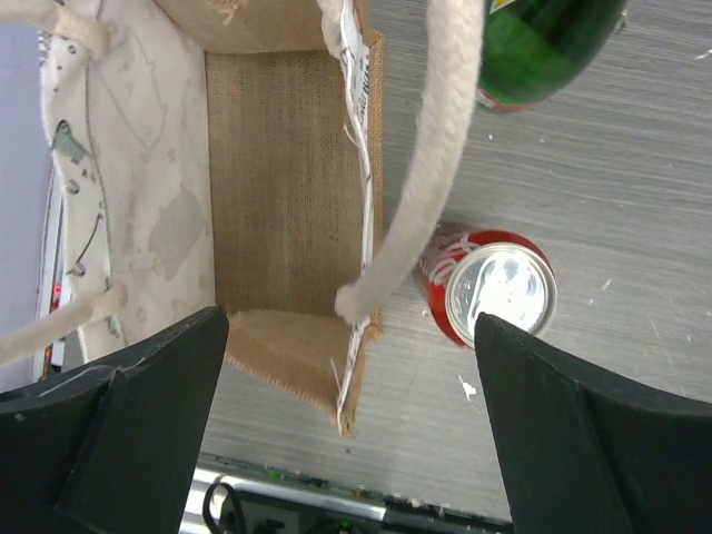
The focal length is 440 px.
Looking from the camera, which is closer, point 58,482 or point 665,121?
point 58,482

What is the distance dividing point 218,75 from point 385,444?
0.31 metres

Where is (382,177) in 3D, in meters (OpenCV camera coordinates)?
(0.018, -0.066, 0.313)

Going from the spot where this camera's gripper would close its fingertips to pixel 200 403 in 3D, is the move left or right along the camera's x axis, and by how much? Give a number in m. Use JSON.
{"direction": "left", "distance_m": 0.043}

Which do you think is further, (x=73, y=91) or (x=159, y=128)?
(x=159, y=128)

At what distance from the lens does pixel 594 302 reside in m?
0.32

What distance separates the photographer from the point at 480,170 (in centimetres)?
31.4

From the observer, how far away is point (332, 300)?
12.88 inches

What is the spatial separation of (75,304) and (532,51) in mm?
239

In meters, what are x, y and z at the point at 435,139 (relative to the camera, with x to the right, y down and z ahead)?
(0.015, -0.025, 0.085)

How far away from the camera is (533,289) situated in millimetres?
209

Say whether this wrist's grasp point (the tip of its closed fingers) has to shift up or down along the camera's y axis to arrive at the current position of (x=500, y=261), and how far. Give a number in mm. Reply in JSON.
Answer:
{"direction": "up", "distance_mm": 20}

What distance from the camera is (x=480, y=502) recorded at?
34.3 centimetres

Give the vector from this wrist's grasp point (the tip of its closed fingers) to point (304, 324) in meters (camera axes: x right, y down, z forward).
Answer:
(-0.030, 0.017, 0.116)

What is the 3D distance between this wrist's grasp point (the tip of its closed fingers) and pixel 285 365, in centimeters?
5.6

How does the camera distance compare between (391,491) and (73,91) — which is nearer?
(73,91)

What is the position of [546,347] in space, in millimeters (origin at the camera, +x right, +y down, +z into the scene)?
(48, 20, 109)

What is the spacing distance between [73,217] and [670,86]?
37.3 centimetres

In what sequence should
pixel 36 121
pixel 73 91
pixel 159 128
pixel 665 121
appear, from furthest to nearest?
pixel 36 121
pixel 665 121
pixel 159 128
pixel 73 91

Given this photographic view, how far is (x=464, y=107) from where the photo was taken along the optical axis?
0.08 m

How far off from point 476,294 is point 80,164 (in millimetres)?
187

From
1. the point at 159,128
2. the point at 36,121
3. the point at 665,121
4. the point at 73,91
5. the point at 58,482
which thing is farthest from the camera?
the point at 36,121

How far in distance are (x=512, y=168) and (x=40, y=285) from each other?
14.84 inches

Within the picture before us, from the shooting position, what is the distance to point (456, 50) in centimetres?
7.6

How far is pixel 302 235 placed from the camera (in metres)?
0.32

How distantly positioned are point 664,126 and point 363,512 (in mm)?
367

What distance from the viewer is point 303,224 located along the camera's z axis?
0.32 m
